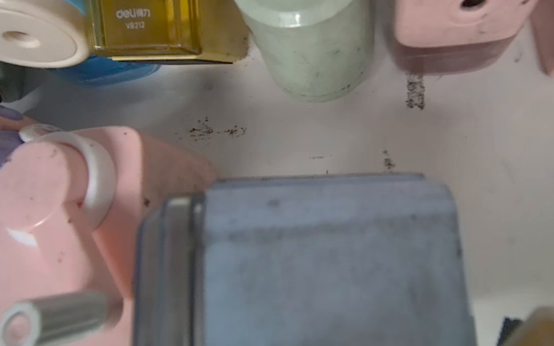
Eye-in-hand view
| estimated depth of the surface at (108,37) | 15.5 centimeters |
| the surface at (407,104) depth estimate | 16.7 centimeters |
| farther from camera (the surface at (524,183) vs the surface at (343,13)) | the surface at (524,183) |
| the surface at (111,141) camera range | 13.3 centimeters |
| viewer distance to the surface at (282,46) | 13.3 centimeters |
